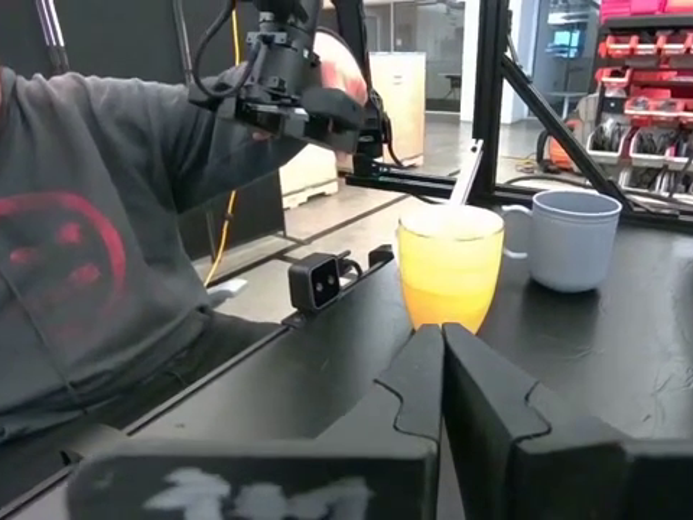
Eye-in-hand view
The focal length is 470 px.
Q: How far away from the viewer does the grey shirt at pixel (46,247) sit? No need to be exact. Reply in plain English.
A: By my estimate, the grey shirt at pixel (46,247) is 55 cm from the camera.
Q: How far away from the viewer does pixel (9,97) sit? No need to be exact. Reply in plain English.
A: By my estimate, pixel (9,97) is 53 cm from the camera.
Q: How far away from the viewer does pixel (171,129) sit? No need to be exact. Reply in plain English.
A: By my estimate, pixel (171,129) is 63 cm from the camera.
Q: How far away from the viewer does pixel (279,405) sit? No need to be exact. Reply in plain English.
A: By my estimate, pixel (279,405) is 34 cm from the camera.
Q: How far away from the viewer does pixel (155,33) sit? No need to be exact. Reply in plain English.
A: By my estimate, pixel (155,33) is 228 cm from the camera.
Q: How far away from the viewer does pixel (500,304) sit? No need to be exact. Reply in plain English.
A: By my estimate, pixel (500,304) is 45 cm from the camera.
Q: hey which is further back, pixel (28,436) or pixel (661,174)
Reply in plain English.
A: From the camera's viewpoint, the farther of pixel (28,436) and pixel (661,174) is pixel (661,174).
